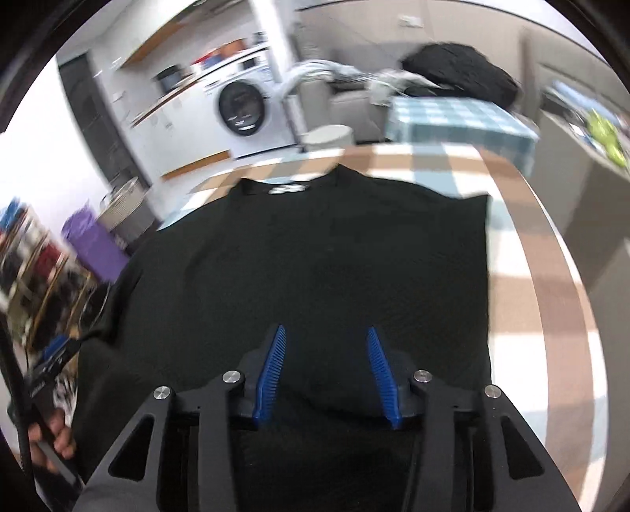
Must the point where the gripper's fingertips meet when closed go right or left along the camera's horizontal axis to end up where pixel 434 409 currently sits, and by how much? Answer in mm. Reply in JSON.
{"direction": "right", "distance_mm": 31}

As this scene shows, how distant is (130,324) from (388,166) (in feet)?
1.48

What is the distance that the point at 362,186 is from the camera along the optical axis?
0.30 meters

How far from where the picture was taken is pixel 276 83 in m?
1.38

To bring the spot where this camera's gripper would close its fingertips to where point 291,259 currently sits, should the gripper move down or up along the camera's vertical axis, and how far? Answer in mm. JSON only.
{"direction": "up", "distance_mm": 50}

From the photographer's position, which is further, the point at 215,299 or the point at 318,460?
the point at 215,299

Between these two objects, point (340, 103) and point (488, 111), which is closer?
point (488, 111)

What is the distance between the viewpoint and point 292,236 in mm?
271

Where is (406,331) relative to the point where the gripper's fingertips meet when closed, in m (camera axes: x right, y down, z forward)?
(0.059, 0.007, 0.039)

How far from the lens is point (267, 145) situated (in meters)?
1.82

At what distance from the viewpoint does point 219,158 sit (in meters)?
2.00

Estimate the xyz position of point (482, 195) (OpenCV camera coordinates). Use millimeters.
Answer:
(201, -99, 246)

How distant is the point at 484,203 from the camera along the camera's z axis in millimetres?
234

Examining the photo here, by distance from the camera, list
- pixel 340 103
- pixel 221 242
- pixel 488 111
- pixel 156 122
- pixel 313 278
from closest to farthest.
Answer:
1. pixel 313 278
2. pixel 221 242
3. pixel 488 111
4. pixel 340 103
5. pixel 156 122

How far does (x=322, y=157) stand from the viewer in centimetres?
42.1

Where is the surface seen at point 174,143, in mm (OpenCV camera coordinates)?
(-1583, -1362, 1890)

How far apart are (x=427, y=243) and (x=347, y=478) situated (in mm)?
205

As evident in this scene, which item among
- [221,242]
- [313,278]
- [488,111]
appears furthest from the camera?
[488,111]

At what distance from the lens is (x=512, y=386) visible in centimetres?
12.5

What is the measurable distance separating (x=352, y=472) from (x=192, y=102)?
2494 millimetres

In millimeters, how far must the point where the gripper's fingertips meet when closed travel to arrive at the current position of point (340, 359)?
48

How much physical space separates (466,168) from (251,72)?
1.85m

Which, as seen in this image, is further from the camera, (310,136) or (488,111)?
(310,136)

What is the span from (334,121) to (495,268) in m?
1.57

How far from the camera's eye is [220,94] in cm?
140.5

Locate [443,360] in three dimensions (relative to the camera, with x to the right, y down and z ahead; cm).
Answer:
(8.3, 6.1, 14.5)

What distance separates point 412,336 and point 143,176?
3141 millimetres
